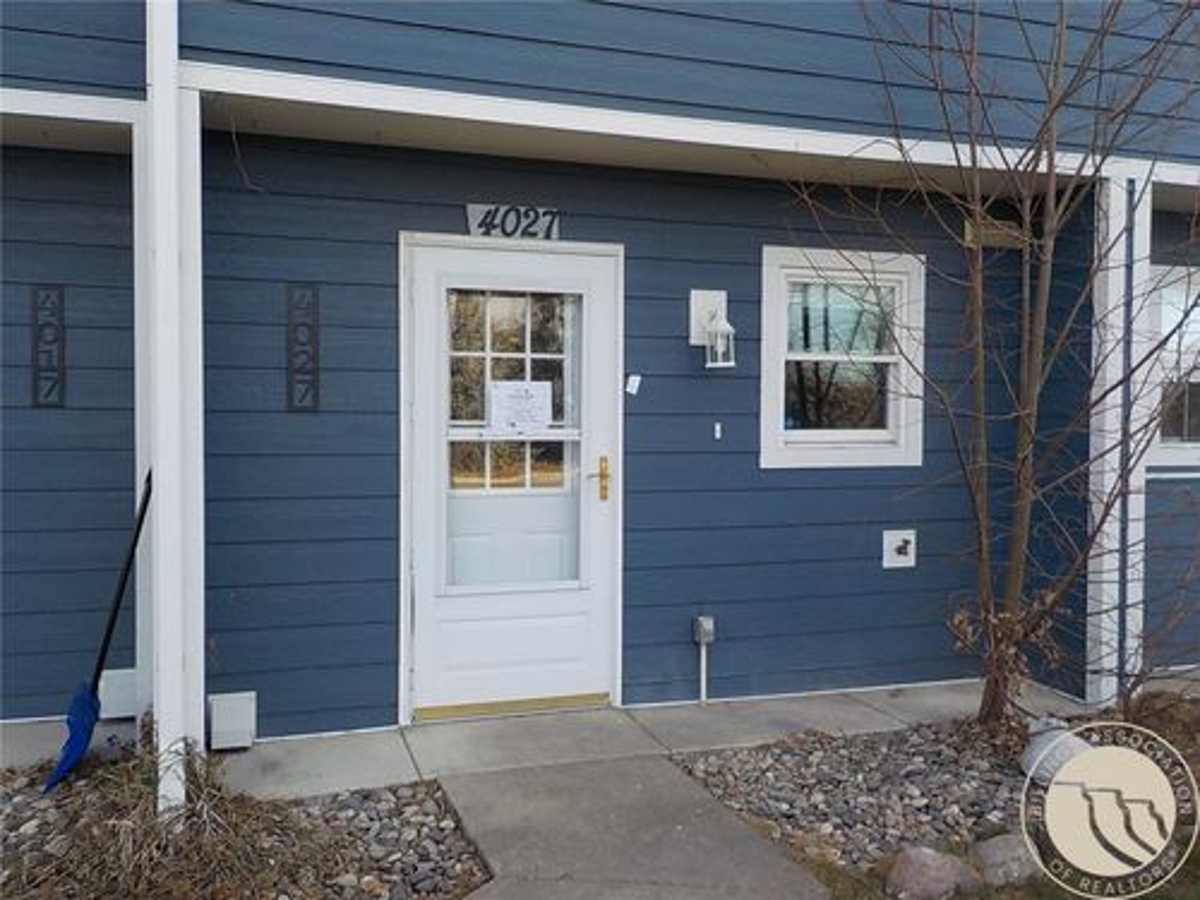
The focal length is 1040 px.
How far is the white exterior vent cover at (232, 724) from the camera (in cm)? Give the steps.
Edge pixels: (232, 692), (232, 750)
Physical span ≈ 23.5 cm
Span in the image = 750 - 692 = 58 px
Distance = focal length * physical span / span in the image = 1040 * 23.5 / 58 = 421.4 cm
